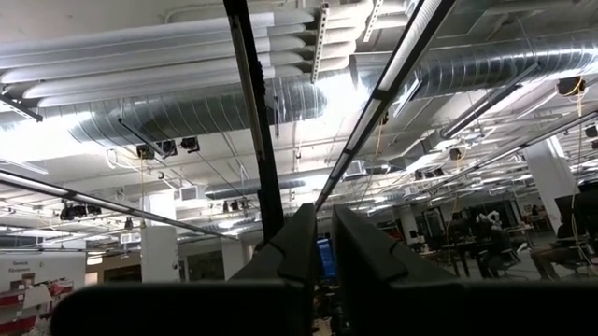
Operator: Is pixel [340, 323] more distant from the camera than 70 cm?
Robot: Yes.
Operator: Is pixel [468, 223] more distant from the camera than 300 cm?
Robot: Yes.
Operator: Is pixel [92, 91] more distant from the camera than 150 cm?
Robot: Yes.
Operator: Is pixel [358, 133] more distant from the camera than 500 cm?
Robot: No.
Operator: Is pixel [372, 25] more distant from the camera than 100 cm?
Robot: Yes.
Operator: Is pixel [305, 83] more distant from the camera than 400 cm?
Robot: No.
